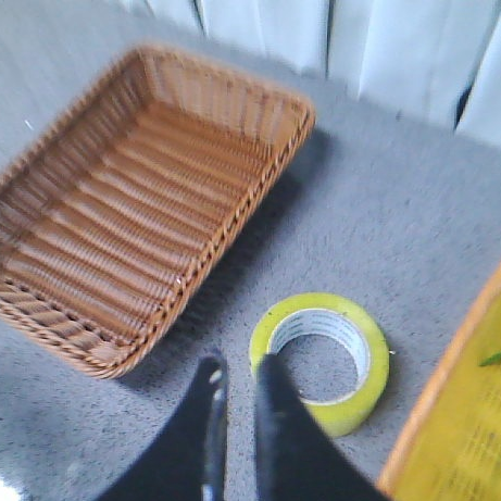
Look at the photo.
- Hey, how wide's the brown basket at 89,243?
- 33.1cm
- Need the farther of the brown basket at 89,243 and the tape from the camera.
- the brown basket
- What's the straight distance from the tape at 330,315 over to the brown basket at 89,243?
- 25.7cm
